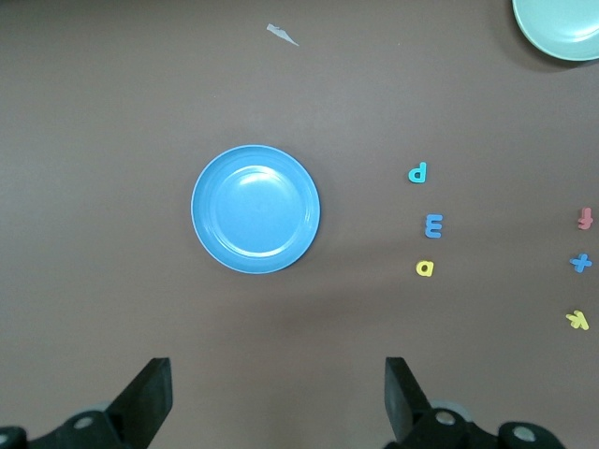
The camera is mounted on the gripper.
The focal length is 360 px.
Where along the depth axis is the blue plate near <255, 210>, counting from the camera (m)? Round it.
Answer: About 0.57 m from the camera.
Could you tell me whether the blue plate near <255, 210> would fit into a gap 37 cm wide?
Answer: yes
